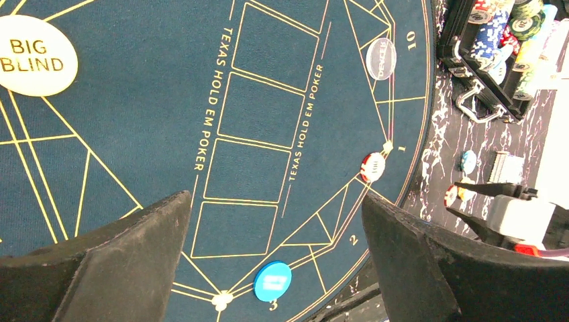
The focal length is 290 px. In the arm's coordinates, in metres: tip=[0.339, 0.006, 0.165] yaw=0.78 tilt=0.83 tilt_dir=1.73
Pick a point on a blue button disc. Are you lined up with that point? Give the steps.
Blue button disc: at (271, 283)
Where the gripper would land if lowered vertically: (193, 151)
Gap right in the picture ≈ 0.081 m
Gap up in the picture ≈ -0.167 m
Picture right, in the arm's axes = (cos(yaw), sin(yaw)) = (cos(0.78), sin(0.78)) = (0.711, 0.703)
Picture up, in the arm's axes = (-sin(yaw), cos(yaw)) = (-0.703, 0.711)
Move = gap right * picture right + gap up * picture up = 0.081 * (0.711, 0.703) + (-0.167) * (-0.703, 0.711) = (0.175, -0.062) m
Goal = tip + move = (0.339, 0.006) + (0.175, -0.062) = (0.514, -0.056) m
Length of the move = sqrt(0.175^2 + (-0.062)^2) = 0.186 m
Lined up (within 0.02 m)? 0.186 >= 0.02, so no
